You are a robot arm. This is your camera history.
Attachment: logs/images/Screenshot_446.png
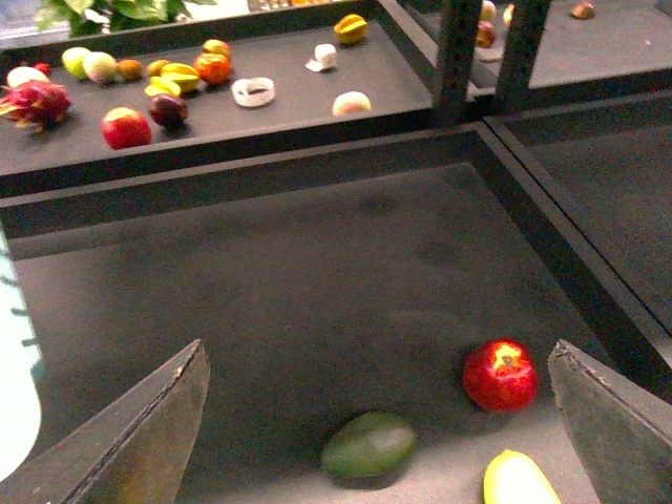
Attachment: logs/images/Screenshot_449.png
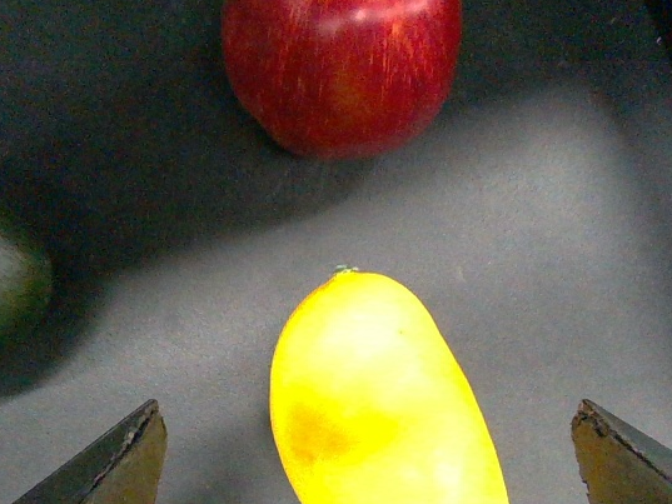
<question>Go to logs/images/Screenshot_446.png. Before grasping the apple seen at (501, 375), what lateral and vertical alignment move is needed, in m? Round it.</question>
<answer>Right 0.16 meters / down 0.26 meters.</answer>
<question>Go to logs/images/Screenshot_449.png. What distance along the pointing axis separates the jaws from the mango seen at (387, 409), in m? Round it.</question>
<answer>0.02 meters.</answer>
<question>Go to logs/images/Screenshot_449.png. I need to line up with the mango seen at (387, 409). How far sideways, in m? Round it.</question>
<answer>Right 0.01 meters.</answer>
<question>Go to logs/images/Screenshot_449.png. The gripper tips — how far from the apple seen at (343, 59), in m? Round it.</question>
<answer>0.09 meters.</answer>
